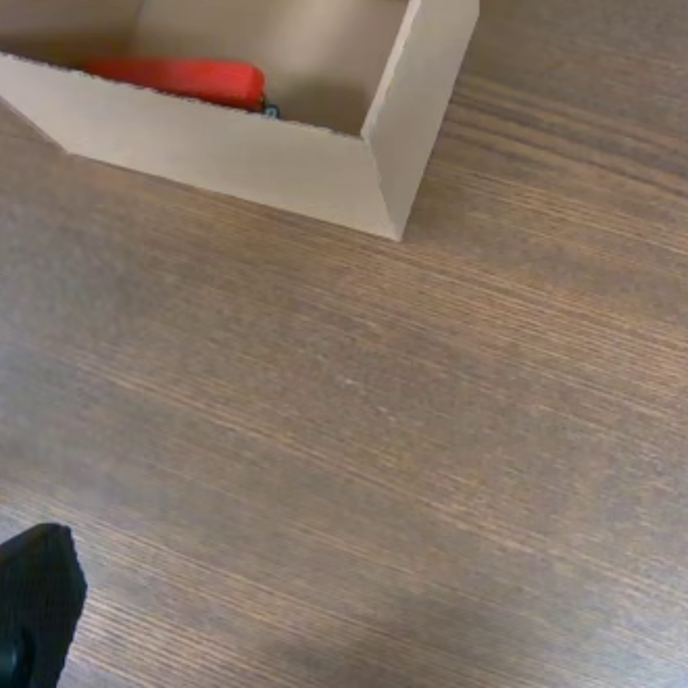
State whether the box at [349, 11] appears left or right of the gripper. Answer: left
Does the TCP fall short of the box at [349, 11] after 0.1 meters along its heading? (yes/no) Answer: yes
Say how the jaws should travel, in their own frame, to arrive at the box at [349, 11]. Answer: 0.033 meters left; 0.067 meters up; 0.331 meters forward
